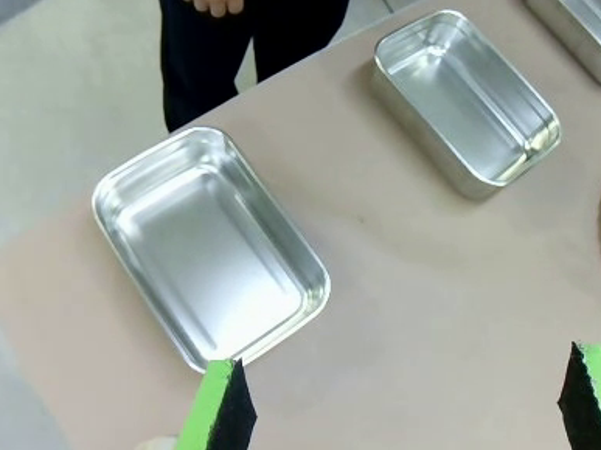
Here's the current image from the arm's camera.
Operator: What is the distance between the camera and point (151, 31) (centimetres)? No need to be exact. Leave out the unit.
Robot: 161
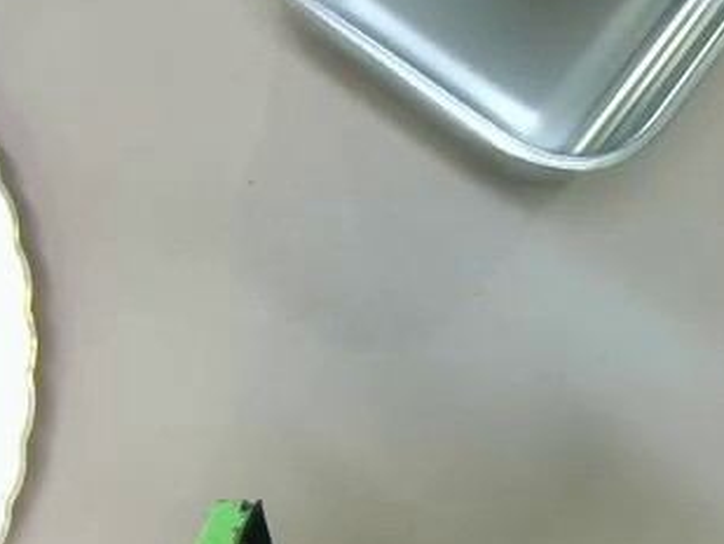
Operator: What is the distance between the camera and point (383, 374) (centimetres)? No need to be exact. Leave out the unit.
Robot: 24
